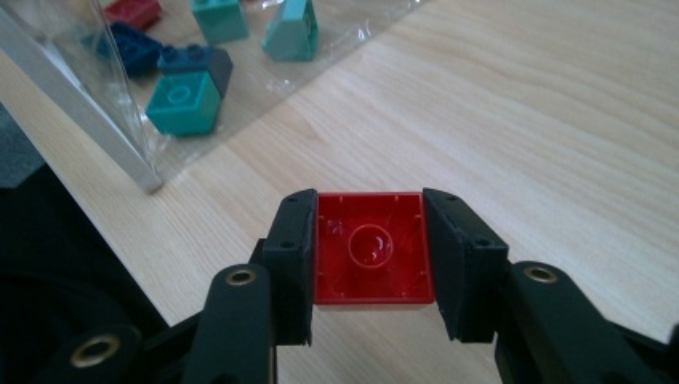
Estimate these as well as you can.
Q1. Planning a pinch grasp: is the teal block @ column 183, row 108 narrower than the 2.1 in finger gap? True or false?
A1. True

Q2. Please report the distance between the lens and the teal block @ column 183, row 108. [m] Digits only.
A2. 0.196

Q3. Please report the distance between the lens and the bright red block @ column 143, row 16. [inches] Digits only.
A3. 10.6

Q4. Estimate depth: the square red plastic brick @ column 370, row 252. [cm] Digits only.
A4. 10.5

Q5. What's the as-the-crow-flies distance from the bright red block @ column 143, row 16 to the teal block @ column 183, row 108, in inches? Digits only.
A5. 5.2

